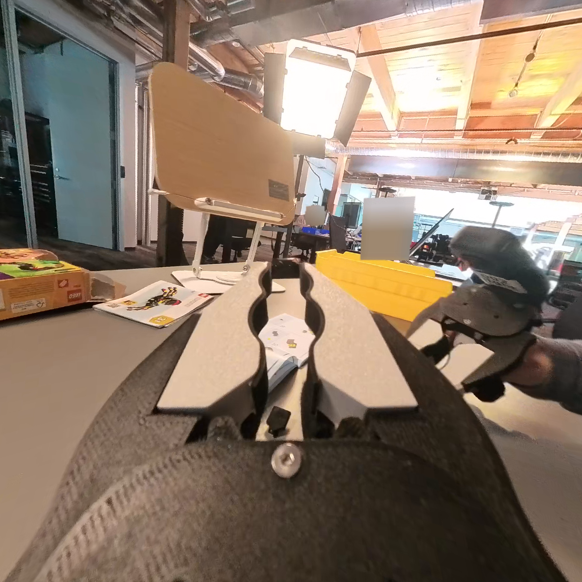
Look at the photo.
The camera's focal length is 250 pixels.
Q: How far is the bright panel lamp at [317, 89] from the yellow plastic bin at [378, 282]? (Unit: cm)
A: Approximately 70.4 cm.
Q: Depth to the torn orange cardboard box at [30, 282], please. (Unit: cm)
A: Approximately 27.4 cm.
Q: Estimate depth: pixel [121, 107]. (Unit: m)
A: Approximately 3.287 m.
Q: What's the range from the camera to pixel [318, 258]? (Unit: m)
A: Approximately 0.570 m.
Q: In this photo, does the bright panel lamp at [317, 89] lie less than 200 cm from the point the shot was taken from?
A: Yes.
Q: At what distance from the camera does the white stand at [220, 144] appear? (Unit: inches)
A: Approximately 19.1 in.
